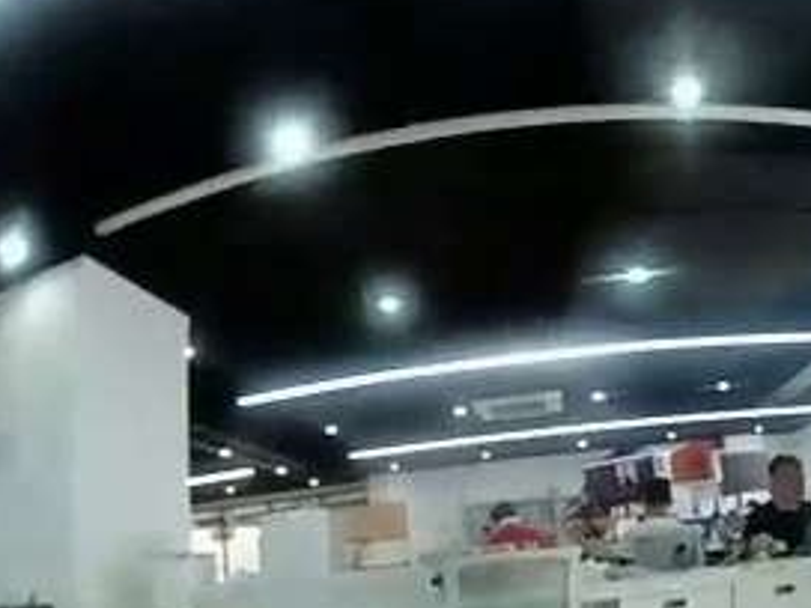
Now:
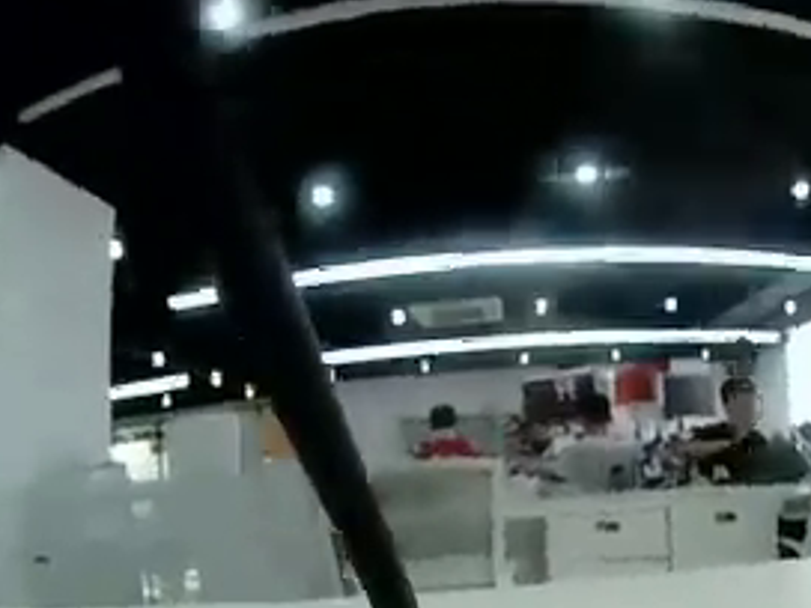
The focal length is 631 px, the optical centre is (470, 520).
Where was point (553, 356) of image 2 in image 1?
[611, 439]
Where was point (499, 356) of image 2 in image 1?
[559, 442]
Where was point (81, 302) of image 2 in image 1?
[159, 400]
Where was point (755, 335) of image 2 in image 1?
[806, 408]
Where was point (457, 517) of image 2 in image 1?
[534, 601]
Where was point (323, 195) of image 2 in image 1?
[389, 303]
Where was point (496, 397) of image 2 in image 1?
[557, 482]
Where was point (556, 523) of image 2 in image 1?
[627, 603]
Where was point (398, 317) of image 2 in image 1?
[460, 410]
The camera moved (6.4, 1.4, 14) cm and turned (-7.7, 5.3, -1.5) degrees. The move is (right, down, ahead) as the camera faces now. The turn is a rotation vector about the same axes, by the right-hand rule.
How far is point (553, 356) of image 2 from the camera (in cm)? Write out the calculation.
Same point in image 1: (611, 439)
Lens distortion: small
With the camera's turn undone = (611, 439) rotated by (7.7, -5.3, 1.5) degrees = (557, 356)
Disparity in x = 557 - 553 = 4 px, too small to triangulate
Depth ~ 535.1 cm
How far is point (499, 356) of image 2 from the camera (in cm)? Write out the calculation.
Same point in image 1: (559, 442)
Lens distortion: small
With the camera's turn undone = (559, 442) rotated by (7.7, -5.3, 1.5) degrees = (505, 357)
Disparity in x = 505 - 499 = 6 px, too small to triangulate
Depth ~ 525.8 cm
